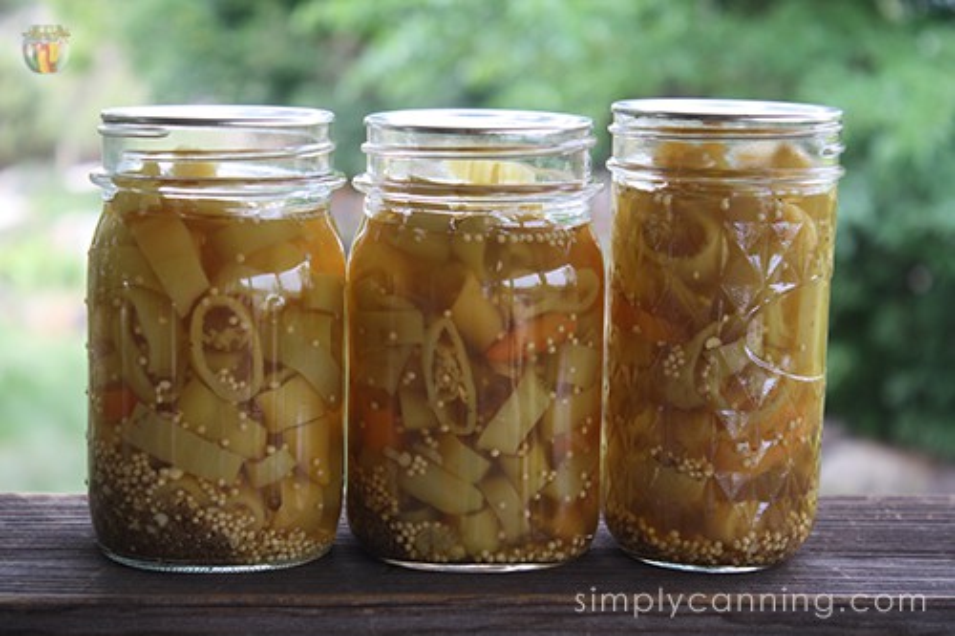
- depth at the jar rim at pixel (214, 115): 0.867 m
- depth at the jar base at pixel (205, 566): 0.859 m
- depth at the pepper slice at pixel (449, 379): 0.848 m
- depth at the carrot slice at pixel (531, 337): 0.852 m
